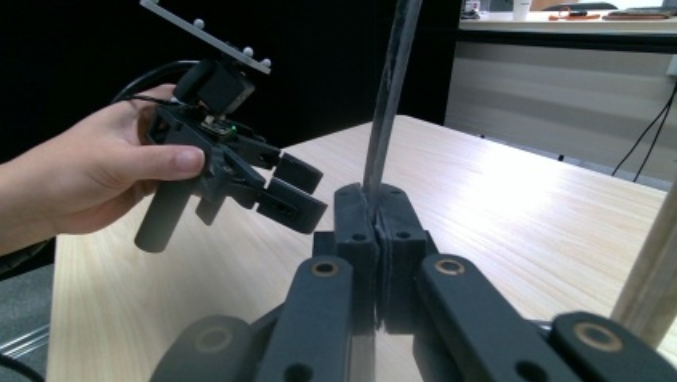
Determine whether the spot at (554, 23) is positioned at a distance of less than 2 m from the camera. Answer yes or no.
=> yes
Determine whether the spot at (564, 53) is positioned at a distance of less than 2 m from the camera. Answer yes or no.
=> yes
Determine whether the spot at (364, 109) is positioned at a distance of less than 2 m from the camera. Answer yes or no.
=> yes
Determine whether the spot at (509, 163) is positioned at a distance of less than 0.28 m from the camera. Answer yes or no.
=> no
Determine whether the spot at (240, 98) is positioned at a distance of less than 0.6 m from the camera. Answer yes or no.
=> yes
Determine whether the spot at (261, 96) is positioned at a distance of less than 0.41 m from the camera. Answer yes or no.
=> no
